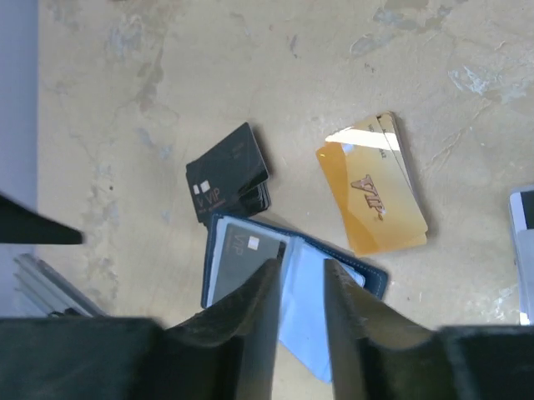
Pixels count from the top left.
The orange-gold card at [383, 220] — how long is it? (Unit: mm)
Answer:
approx. 90 millimetres
Planning a pinch grasp: is the orange-gold card at [383, 220] narrower than the 22 millimetres finger gap? (yes/no)
Answer:
no
Distance between the orange-gold card at [383, 220] and the black VIP card at [226, 174] please
(Unit: mm)
Answer:
approx. 152 millimetres
What's the z-distance of the black VIP card at [226, 174] from the camera? (Unit: mm)
Answer:
approx. 326 millimetres
